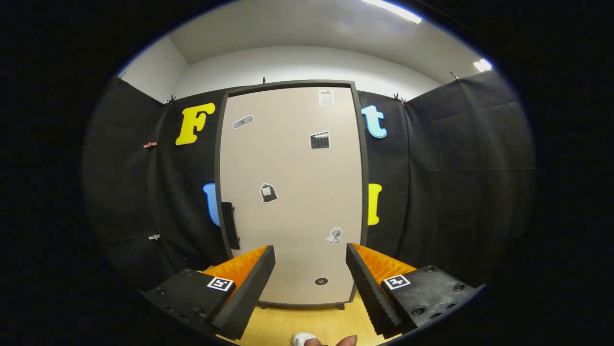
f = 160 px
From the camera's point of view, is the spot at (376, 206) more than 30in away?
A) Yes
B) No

A

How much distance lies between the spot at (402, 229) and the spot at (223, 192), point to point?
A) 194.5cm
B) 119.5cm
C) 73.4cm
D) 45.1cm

B

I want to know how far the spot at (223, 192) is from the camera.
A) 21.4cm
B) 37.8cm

B

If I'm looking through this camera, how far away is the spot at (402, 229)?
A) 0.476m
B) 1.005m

B

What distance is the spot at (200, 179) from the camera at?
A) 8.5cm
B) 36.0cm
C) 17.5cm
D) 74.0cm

D

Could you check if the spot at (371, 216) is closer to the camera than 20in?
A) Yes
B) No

B

